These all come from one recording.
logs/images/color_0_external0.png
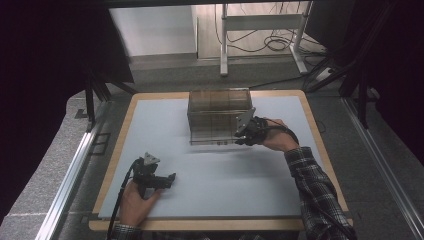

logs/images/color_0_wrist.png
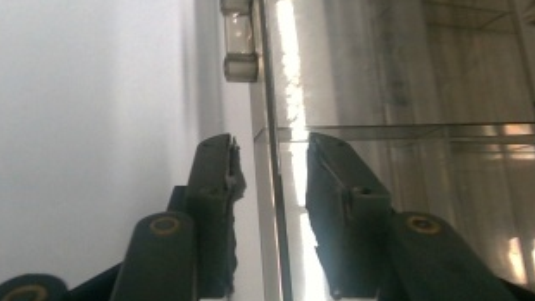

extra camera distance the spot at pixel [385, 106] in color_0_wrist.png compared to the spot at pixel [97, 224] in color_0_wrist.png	44 millimetres.
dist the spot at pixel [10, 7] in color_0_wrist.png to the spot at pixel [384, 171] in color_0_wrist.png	182 millimetres.
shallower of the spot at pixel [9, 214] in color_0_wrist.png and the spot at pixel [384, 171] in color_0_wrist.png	The spot at pixel [9, 214] in color_0_wrist.png.
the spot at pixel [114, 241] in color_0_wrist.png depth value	147 millimetres.
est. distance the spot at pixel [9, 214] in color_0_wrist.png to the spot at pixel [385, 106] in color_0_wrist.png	172 millimetres.
